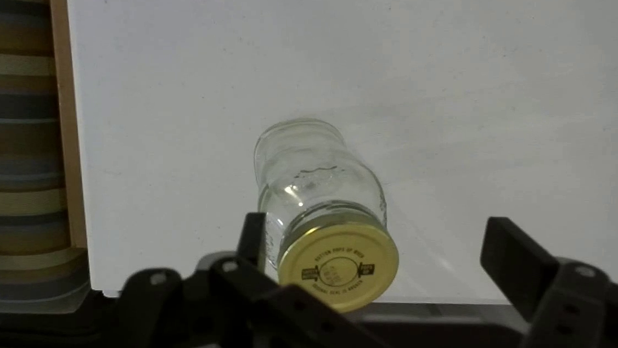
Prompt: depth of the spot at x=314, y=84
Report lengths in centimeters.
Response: around 35 centimeters

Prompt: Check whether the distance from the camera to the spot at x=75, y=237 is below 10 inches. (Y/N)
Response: N

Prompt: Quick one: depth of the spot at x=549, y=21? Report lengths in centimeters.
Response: around 36 centimeters

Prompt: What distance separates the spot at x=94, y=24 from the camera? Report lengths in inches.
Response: around 12 inches

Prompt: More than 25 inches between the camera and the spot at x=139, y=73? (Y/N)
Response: N

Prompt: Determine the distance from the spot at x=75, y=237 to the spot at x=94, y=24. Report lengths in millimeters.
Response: around 216 millimeters

